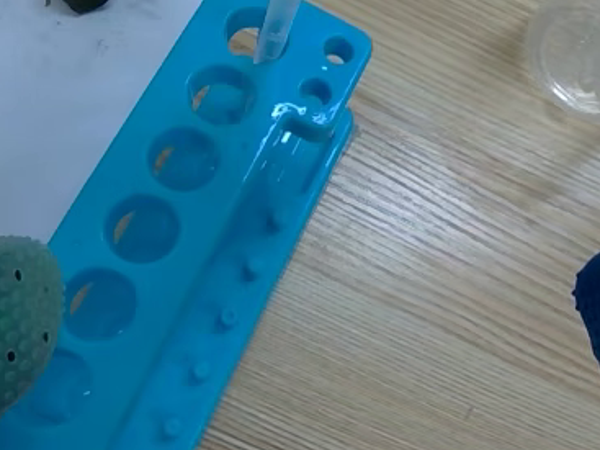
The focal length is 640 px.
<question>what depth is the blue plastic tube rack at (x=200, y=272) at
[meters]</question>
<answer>About 0.174m.</answer>
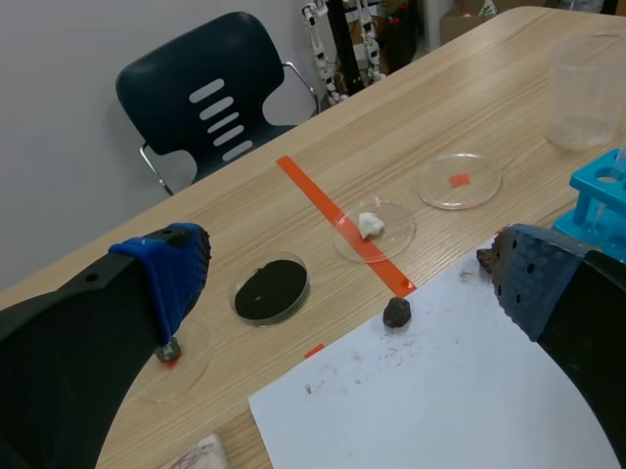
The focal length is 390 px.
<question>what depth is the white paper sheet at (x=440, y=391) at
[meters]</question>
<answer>About 0.293m.</answer>
